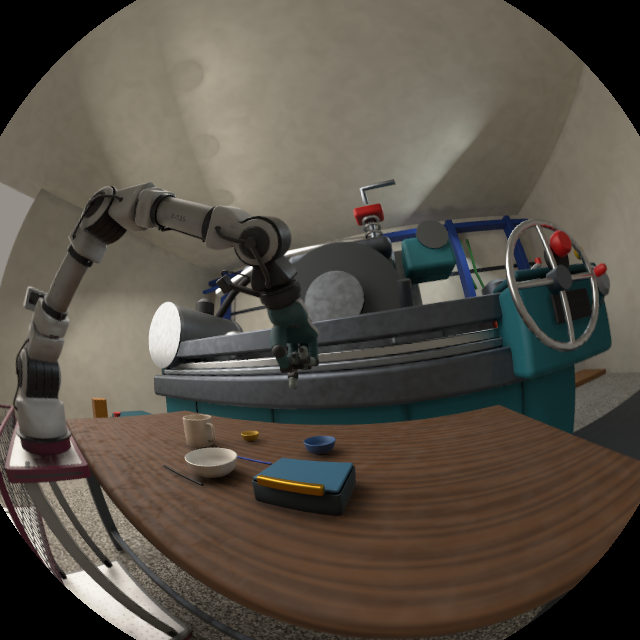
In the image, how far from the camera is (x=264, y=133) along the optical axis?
2481mm

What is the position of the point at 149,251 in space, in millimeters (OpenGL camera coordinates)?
(-4551, 1828, -4518)

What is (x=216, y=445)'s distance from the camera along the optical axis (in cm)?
65.8

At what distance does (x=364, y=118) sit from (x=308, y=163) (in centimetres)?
128.5

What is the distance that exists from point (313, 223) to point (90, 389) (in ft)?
20.810

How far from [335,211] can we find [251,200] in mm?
1876

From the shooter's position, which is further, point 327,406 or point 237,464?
point 327,406

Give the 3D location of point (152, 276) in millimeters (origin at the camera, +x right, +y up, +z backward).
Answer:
(-4411, 1146, -4622)

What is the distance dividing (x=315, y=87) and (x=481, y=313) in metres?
3.272

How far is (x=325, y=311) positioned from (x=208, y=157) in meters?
3.407

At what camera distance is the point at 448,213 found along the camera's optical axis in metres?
4.546

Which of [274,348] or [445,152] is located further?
[445,152]

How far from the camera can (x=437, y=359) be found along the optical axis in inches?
43.97

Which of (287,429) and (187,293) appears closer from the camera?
(287,429)

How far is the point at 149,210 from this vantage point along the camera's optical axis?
264 mm

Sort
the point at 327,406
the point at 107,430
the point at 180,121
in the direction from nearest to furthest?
the point at 107,430
the point at 327,406
the point at 180,121

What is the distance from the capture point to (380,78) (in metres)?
1.588

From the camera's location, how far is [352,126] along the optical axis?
2467 millimetres

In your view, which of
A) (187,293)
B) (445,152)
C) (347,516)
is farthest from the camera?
(187,293)

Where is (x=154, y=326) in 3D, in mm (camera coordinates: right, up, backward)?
(-1898, -75, -2060)

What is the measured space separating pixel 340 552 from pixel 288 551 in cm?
7.2

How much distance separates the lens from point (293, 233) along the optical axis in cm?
536.1

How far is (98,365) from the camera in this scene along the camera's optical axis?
9.626 ft
